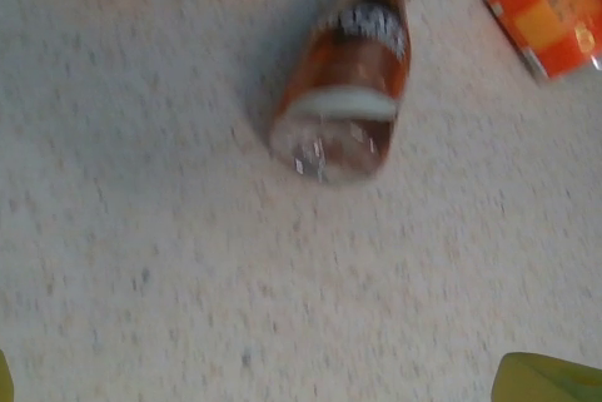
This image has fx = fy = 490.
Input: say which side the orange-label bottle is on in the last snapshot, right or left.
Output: right
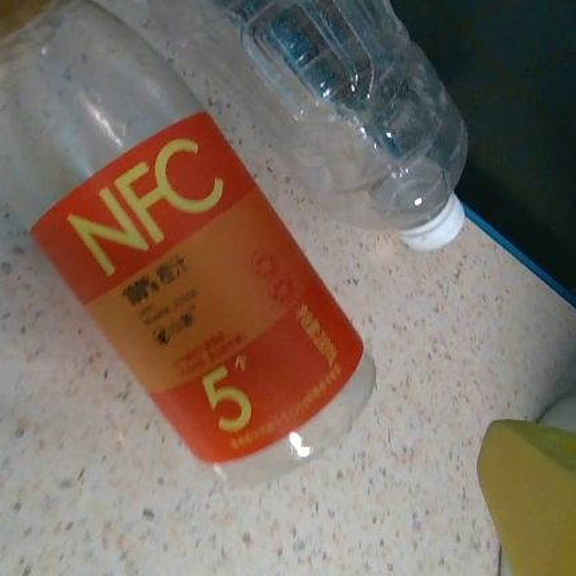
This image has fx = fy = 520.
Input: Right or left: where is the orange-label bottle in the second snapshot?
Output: left
